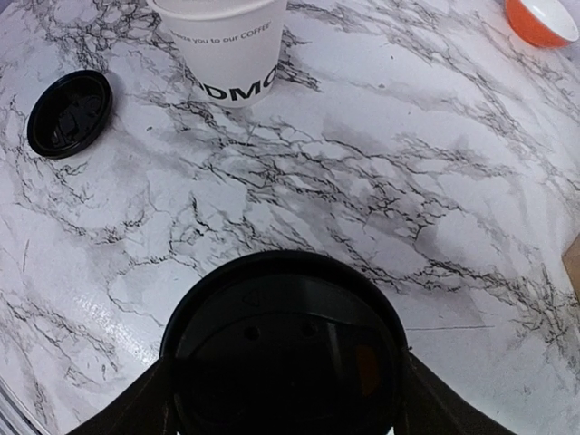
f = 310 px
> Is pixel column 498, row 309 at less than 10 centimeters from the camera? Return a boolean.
False
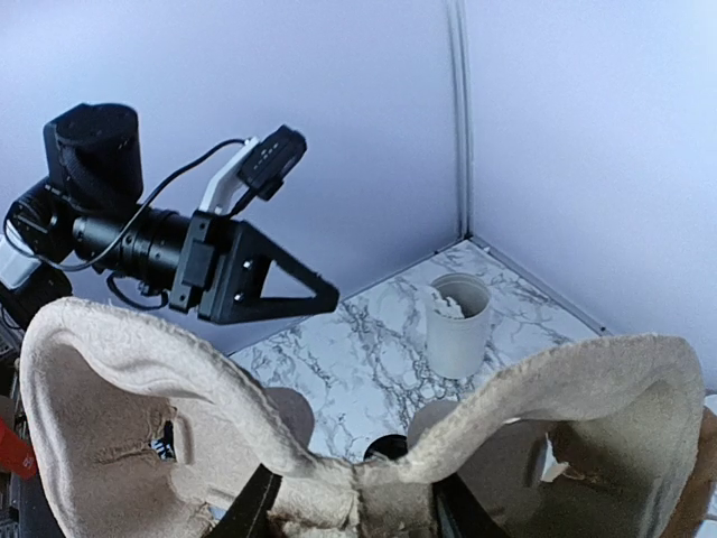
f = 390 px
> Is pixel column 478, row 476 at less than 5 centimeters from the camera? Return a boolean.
False
